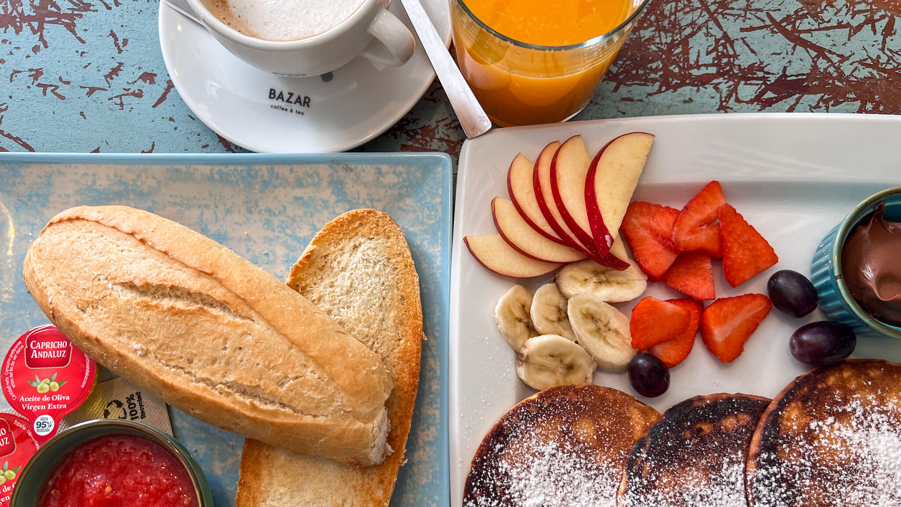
Estimate the real-world distance between the sliced apple seen at (614, 183) and the banana slice seen at (602, 281).
0.049 metres.
How wide is the strawberry slice seen at (742, 248), for grasping purposes?
0.022 metres.
For a two-finger grasp, how wide is the sliced apple seen at (614, 183)?
0.024 metres.
How wide do my fingers need to spread to hold the baguette half seen at (210, 333)?
0.070 metres.
